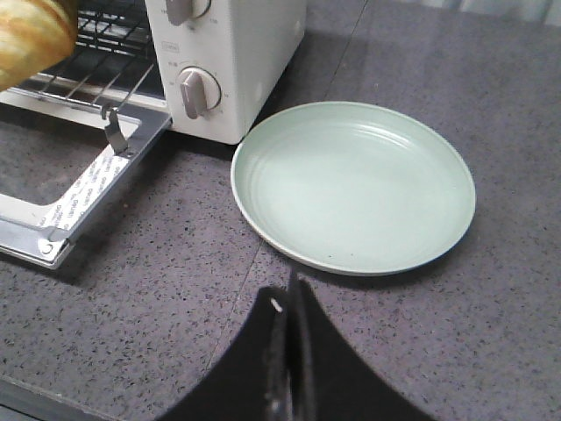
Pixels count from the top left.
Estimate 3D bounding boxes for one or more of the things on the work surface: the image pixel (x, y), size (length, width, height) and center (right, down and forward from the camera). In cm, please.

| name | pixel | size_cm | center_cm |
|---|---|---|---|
| light green plate | [355, 189] | [18.6, 18.6, 2.6] | [5.9, -2.3, 36.5] |

